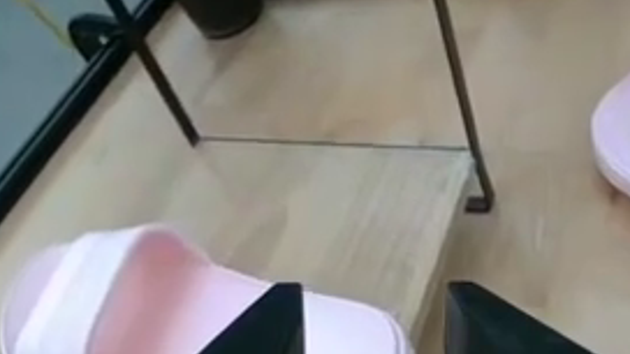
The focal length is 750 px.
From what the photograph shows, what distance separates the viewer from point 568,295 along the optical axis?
39.1cm

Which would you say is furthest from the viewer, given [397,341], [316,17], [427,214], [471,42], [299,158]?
[316,17]

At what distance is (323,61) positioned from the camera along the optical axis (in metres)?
0.607

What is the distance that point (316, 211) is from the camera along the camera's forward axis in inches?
16.96

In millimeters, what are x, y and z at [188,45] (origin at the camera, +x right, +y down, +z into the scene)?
(-119, -124, 704)

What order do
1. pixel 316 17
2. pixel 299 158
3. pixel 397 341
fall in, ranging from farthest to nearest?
pixel 316 17, pixel 299 158, pixel 397 341

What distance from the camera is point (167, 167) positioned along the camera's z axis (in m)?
0.583

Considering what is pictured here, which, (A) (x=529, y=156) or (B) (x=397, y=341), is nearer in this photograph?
(B) (x=397, y=341)

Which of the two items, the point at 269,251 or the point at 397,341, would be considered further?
the point at 269,251

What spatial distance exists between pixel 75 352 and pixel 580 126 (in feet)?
1.057

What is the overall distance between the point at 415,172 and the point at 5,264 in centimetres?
33.7

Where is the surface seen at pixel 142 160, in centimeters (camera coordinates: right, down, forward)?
(-13.9, -1.3, 60.2)

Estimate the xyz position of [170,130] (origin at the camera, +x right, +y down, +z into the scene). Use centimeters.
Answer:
(-12.0, -3.8, 61.9)

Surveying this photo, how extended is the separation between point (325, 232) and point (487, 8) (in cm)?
26.3

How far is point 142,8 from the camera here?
0.747 meters

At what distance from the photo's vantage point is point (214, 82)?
64.5 cm

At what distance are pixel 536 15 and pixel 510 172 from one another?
15.8cm

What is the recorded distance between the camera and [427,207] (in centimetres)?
40.3

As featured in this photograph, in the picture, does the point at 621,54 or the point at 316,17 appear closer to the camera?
the point at 621,54

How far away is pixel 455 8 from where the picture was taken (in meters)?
0.596

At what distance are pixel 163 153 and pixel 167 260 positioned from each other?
24.3cm

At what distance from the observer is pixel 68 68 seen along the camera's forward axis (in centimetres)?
263.4

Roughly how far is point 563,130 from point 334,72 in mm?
193
